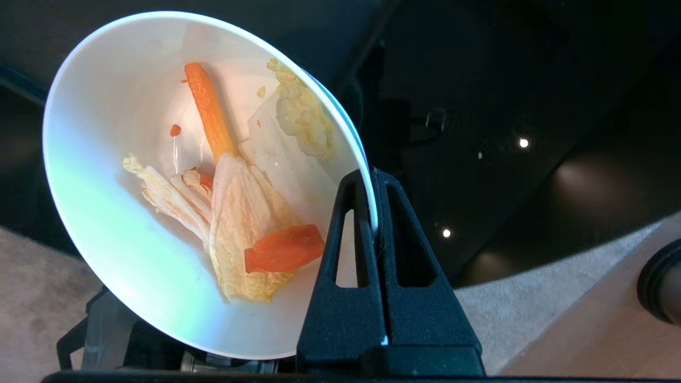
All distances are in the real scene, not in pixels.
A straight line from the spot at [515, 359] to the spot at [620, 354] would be ten inches long.
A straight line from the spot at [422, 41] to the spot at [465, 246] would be six inches long.
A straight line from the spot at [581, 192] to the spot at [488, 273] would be three inches long.
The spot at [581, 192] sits nine inches from the camera.
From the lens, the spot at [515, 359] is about thirty-four inches away.
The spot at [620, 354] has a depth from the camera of thirty-three inches.
